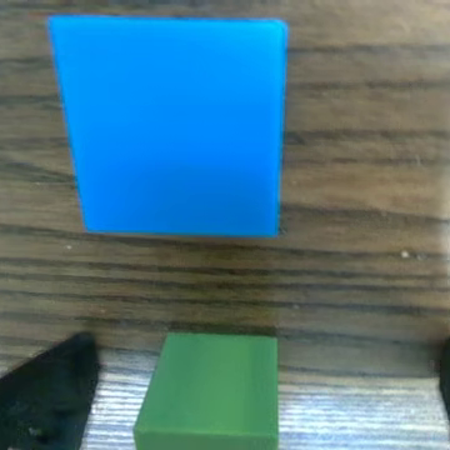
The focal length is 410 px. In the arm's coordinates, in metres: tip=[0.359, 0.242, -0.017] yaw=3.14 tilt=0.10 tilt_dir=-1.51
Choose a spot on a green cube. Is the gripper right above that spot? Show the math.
Green cube: at (205, 388)
Where the gripper would land: (267, 354)
Gap right in the image: about -0.011 m
Gap up in the image: about 0.007 m (as if seen from straight overhead; perspective puts the point's pixel below the landing spot)
Image right, in the arm's axes = (cos(yaw), sin(yaw)) = (cos(3.14), sin(3.14)) = (-1.000, 0.002)
Image up, in the arm's axes = (-sin(yaw), cos(yaw)) = (-0.002, -1.000)
Move = gap right * image right + gap up * image up = -0.011 * (-1.000, 0.002) + 0.007 * (-0.002, -1.000) = (0.011, -0.007) m
Goal = tip + move = (0.359, 0.242) + (0.011, -0.007) = (0.370, 0.235) m
Distance to move = sqrt(0.011^2 + (-0.007)^2) = 0.013 m
Lined up (within 0.02 m)? 0.013 < 0.02, so yes
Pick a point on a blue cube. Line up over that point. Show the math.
Blue cube: at (168, 125)
Where the gripper would land: (267, 354)
Gap right in the image: about -0.012 m
Gap up in the image: about 0.059 m
Image right, in the arm's axes = (cos(yaw), sin(yaw)) = (cos(3.14), sin(3.14)) = (-1.000, 0.002)
Image up, in the arm's axes = (-sin(yaw), cos(yaw)) = (-0.002, -1.000)
Move = gap right * image right + gap up * image up = -0.012 * (-1.000, 0.002) + 0.059 * (-0.002, -1.000) = (0.012, -0.059) m
Goal = tip + move = (0.359, 0.242) + (0.012, -0.059) = (0.371, 0.183) m
Distance to move = sqrt(0.012^2 + (-0.059)^2) = 0.060 m
Lined up already (within 0.02 m)? 0.060 >= 0.02, so no
